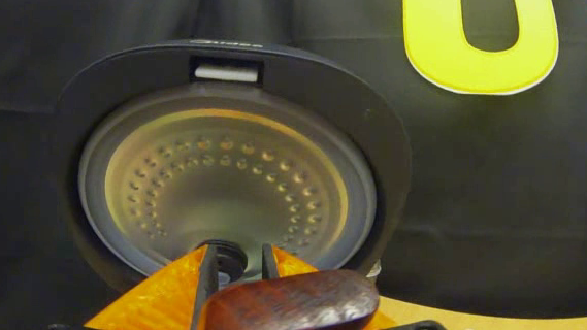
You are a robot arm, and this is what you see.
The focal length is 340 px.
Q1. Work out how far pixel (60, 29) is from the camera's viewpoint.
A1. Approximately 21 inches.

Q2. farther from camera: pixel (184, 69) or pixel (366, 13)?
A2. That would be pixel (366, 13).

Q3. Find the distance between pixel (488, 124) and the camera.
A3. Pixel (488, 124) sits about 19 inches away.

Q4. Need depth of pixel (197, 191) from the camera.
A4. Looks like 5 inches.

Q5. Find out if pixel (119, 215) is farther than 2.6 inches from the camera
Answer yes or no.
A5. yes

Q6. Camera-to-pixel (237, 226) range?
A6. Around 6 inches.

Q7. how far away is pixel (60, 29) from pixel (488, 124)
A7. Straight line: 35 inches.

